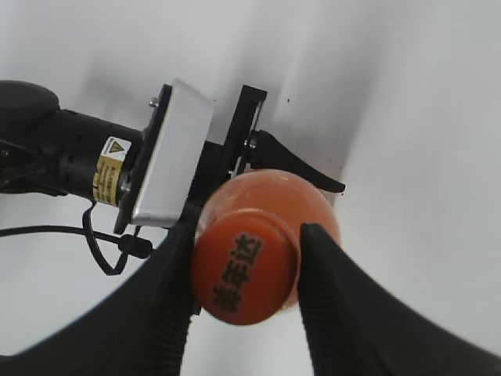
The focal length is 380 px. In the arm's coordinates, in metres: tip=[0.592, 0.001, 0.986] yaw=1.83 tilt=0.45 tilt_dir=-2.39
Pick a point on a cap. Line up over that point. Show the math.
Cap: pixel (244, 270)
Going straight down, the gripper lands at: (249, 256)
Error right in the image ≈ 0.002 m
Error up in the image ≈ 0.000 m
Image right, in the arm's axes = (cos(yaw), sin(yaw)) = (cos(1.83), sin(1.83)) = (-0.256, 0.967)
Image up, in the arm's axes = (-sin(yaw), cos(yaw)) = (-0.967, -0.256)
Move = error right × image right + error up × image up = 0.002 × (-0.256, 0.967) + 0.000 × (-0.967, -0.256) = (-0.001, 0.002) m
New position = tip + move = (0.592, 0.001) + (-0.001, 0.002) = (0.591, 0.003) m
Distance to move = √((-0.001)² + 0.002²) = 0.002 m
Lined up to begin with (within 0.02 m)? 0.002 < 0.02, so yes
